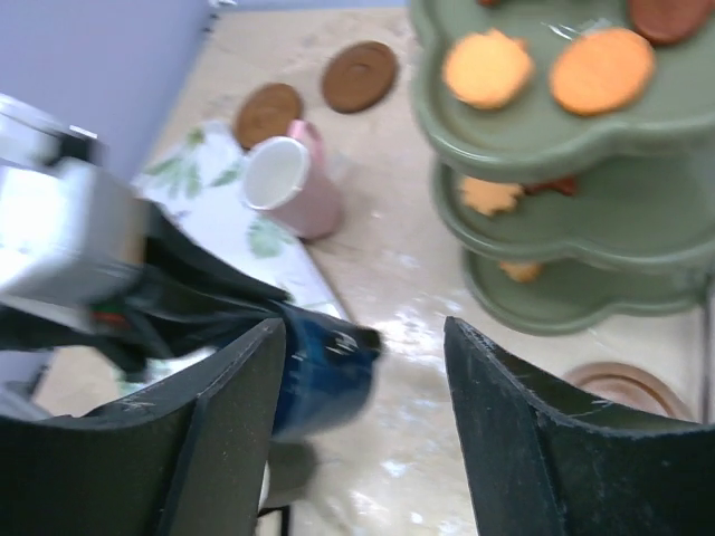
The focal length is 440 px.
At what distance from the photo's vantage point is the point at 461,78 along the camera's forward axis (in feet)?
0.727

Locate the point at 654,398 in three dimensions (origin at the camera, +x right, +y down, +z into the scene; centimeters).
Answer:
(23.6, 10.1, 35.7)

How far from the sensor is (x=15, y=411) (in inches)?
24.92

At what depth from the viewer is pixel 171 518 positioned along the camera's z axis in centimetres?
6.8

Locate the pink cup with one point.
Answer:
(293, 179)

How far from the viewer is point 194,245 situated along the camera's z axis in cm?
24.9

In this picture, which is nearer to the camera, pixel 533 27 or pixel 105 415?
pixel 105 415

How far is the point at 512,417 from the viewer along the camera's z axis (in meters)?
0.079

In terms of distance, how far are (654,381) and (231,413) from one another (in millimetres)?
384

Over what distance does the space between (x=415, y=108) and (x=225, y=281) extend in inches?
5.80

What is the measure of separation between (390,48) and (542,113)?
448 mm

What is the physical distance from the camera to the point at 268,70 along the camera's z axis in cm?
67.1

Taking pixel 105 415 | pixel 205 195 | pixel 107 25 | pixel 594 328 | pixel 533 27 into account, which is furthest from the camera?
pixel 107 25

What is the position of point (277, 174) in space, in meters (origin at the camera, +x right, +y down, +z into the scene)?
(-0.099, -0.112, 0.490)

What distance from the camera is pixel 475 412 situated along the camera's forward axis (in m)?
0.104

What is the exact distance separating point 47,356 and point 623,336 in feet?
2.647

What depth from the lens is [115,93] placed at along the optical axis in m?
0.702

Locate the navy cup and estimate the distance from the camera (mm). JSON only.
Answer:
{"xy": [324, 370], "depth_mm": 259}

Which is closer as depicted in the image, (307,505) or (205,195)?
(307,505)
